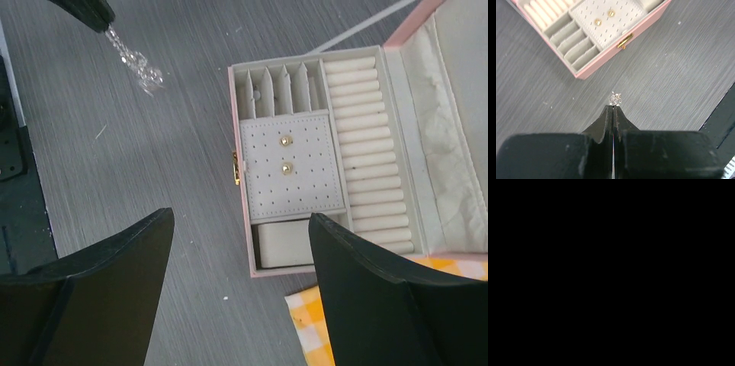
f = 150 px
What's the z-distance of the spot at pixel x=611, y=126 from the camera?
91mm
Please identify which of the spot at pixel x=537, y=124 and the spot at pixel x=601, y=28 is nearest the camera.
the spot at pixel x=601, y=28
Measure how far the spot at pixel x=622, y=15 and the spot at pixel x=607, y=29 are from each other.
39mm
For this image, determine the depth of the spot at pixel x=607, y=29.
263mm
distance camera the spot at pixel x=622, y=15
264mm
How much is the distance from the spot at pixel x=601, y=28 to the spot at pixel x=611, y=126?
220mm
